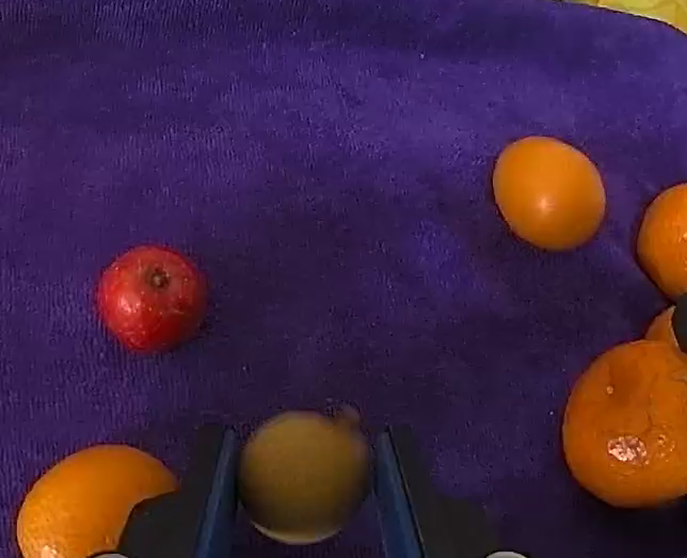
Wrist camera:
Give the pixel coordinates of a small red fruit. column 152, row 299
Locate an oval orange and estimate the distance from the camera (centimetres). column 548, row 192, 18.4 cm
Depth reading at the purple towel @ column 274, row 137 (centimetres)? Somewhere near 19.1 cm.
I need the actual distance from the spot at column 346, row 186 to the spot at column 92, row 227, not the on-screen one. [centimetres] I get 7.3 cm.
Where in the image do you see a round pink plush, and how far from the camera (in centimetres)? I can't see the round pink plush here.
